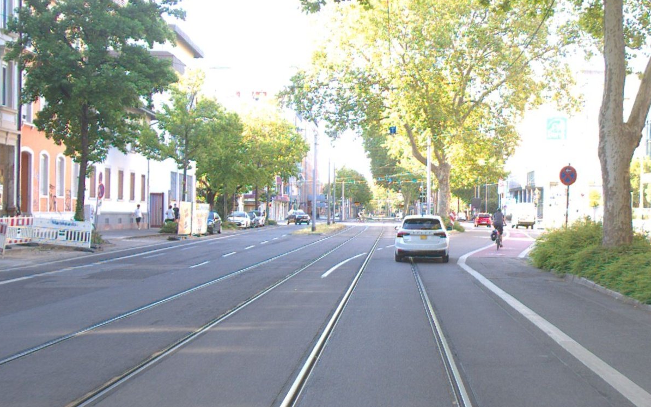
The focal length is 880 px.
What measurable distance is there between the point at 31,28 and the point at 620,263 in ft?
82.3

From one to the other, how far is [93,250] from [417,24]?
31686 millimetres

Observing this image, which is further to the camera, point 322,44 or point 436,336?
point 322,44

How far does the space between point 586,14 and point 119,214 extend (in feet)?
121

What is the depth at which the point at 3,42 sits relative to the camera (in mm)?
40274

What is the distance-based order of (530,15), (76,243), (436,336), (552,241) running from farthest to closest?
(76,243), (530,15), (552,241), (436,336)

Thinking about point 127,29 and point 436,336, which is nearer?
point 436,336

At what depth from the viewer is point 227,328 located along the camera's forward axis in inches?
454

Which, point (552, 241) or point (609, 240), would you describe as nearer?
point (609, 240)

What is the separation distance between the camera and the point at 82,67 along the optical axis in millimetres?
34913

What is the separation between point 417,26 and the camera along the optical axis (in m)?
58.7

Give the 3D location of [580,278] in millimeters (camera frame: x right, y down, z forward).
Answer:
(5997, 1691, 20231)

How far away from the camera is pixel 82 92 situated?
117ft

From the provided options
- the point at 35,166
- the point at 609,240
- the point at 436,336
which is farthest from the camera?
the point at 35,166

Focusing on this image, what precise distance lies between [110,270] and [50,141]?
80.1 ft

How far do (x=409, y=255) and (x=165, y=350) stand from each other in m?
20.8

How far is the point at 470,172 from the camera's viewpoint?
77.3 m

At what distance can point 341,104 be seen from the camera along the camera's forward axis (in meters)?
67.9

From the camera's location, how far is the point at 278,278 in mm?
19926

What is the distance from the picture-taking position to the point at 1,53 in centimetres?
3998

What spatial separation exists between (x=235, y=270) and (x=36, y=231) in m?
14.4

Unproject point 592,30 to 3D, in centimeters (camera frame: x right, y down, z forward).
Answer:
(923, -574, 2979)

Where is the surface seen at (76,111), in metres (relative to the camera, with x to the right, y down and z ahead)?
(-9.79, -3.44, 35.93)
